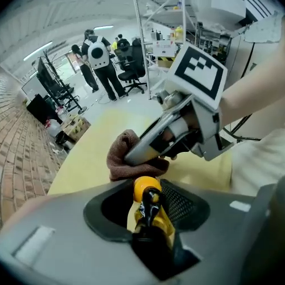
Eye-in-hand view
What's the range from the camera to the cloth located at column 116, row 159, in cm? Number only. 14.1
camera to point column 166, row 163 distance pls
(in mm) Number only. 154
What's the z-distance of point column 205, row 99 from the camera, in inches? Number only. 3.1
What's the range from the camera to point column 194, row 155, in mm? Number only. 233
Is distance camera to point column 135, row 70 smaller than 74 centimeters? No.
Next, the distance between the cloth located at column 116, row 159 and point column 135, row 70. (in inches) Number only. 74.3
